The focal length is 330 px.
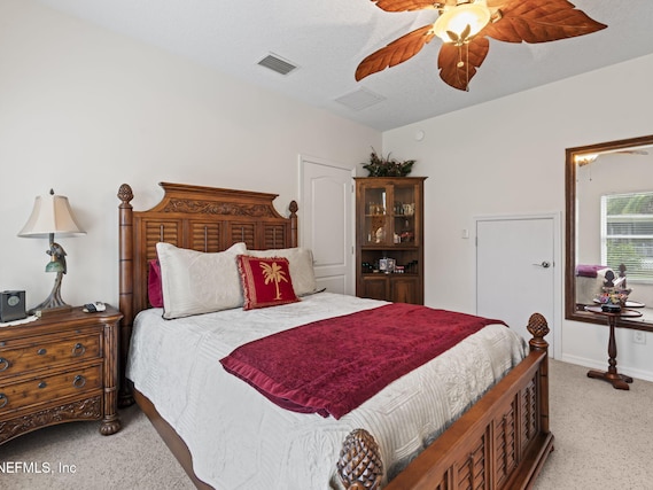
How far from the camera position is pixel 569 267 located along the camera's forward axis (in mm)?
3463

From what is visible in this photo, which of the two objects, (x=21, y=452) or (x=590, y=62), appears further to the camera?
(x=590, y=62)

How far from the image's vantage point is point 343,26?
2.51m

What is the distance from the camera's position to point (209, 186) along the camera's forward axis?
3105 millimetres

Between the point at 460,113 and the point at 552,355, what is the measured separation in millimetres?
3006

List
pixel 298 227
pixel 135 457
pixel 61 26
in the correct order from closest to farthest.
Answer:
pixel 135 457 < pixel 61 26 < pixel 298 227

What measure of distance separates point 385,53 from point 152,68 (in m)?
2.04

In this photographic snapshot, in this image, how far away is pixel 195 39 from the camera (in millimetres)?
2648

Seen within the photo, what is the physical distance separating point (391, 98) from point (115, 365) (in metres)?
3.68

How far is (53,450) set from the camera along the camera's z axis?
6.40ft

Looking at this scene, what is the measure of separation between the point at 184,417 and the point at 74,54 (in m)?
2.66

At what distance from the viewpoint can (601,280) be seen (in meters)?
3.34

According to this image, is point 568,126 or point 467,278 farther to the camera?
point 467,278

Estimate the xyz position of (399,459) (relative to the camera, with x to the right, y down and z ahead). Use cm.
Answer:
(24, 69, 107)

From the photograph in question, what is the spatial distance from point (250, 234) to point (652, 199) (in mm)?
3757

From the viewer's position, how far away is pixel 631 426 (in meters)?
2.34

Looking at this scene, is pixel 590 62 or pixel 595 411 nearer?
pixel 595 411

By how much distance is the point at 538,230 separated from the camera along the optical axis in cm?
368

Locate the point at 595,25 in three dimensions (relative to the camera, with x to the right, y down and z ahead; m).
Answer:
(1.19, -0.98, 1.51)

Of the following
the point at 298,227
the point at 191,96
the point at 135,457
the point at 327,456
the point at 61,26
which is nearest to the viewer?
the point at 327,456

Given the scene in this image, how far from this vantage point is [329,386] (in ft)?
3.94

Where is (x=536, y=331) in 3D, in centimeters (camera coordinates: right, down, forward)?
(125, 51, 200)

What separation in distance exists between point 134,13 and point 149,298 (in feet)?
6.92
